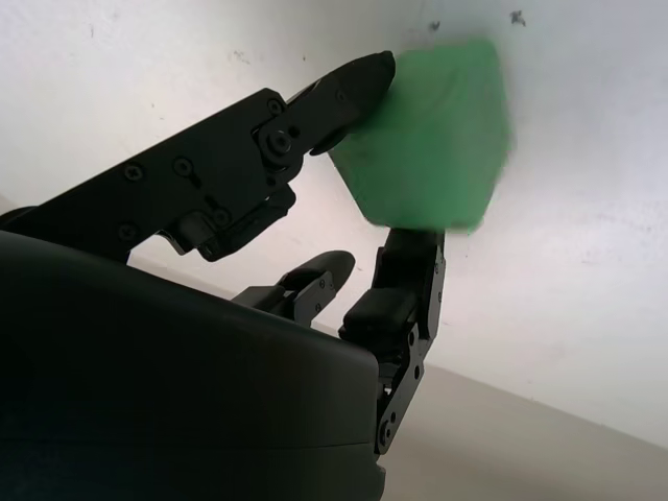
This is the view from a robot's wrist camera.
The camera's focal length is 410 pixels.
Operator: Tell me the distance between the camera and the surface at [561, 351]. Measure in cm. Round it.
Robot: 39 centimeters
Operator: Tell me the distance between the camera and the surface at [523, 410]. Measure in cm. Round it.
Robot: 58 centimeters
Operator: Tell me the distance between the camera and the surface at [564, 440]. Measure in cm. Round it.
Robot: 60 centimeters
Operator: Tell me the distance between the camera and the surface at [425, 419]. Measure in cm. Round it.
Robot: 60 centimeters
